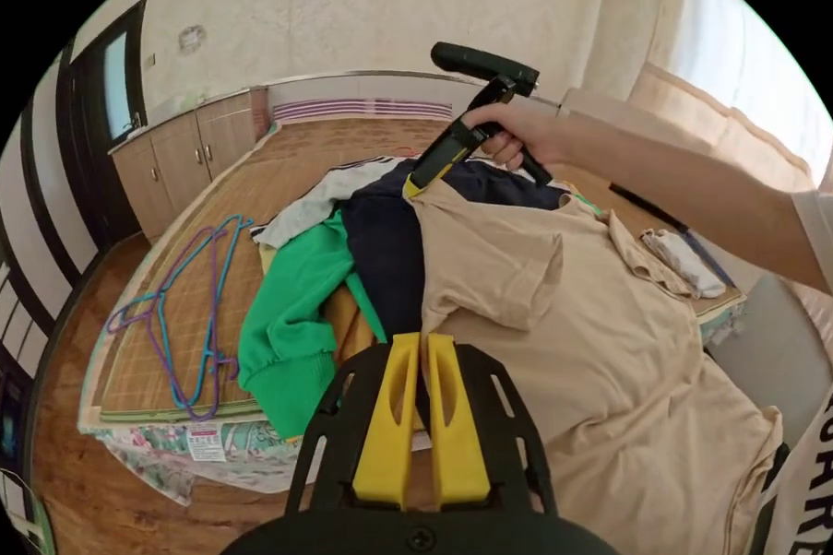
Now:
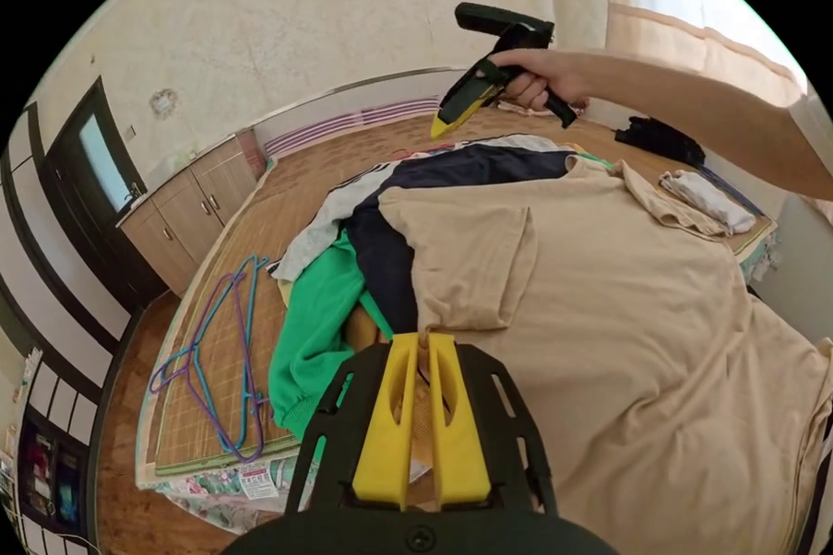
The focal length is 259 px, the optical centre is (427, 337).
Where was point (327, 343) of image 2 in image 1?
[308, 313]
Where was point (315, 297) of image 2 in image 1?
[299, 268]
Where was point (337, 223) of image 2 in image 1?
[332, 202]
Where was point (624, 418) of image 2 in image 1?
[573, 432]
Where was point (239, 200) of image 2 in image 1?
[233, 156]
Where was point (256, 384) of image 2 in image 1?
[220, 344]
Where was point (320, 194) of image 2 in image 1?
[317, 170]
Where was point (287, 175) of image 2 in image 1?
[288, 143]
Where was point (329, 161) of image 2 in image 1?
[333, 141]
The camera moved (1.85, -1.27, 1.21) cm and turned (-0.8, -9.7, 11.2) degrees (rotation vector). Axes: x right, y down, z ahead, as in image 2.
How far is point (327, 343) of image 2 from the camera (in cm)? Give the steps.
In image 1: (308, 313)
Lens distortion: small
With the camera's turn undone = (308, 313) rotated by (0.8, 9.7, -11.2) degrees = (355, 329)
Shift in x = 355 - 327 = 28 px
Pixels from centre = 355 - 427 = -72 px
Depth = (focal length * move right - pixels from centre * move ahead) / shift = (259 * 1.85 - (-72) * 1.21) / 28 = (479.15 - (-87.12)) / 28 = 566.27 / 28 = 20.2 cm
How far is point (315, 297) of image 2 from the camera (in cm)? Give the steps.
In image 1: (299, 268)
Lens distortion: too large to triangulate
Depth by eye ~ 31.8 cm
